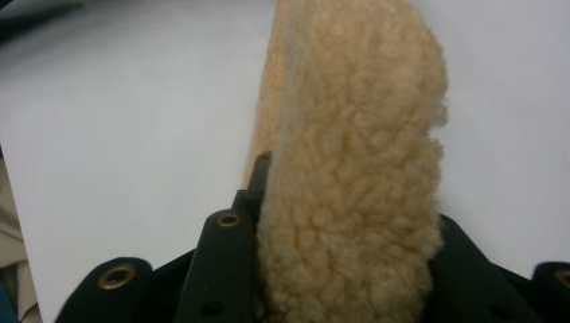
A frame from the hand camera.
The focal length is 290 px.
Measure how much further back the surface at [108, 133] is relative to the surface at [379, 248]. Tell me briefly.
Answer:
The gap is 5.0 inches.
Assess if the surface at [285, 232] is at a larger distance from the camera than the surface at [38, 195]. True or false?
Answer:
false
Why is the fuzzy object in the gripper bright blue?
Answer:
It isn't blue; it's tan.
distance the surface at [498, 144] and the surface at [379, 248]
Tell me briefly.
Answer:
Roughly 6.6 inches.
Checking: how far is the fleece at pixel [356, 101] from my camera right now? Tell me briefly.
Answer:
Close to 2.7 inches.
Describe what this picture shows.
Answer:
A black gripper with brass-coloured fittings is holding a piece of tan, woolly material over a plain white surface.
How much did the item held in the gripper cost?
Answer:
Can't tell from the photo.
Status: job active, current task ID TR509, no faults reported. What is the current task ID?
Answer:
The current task ID is TR509.
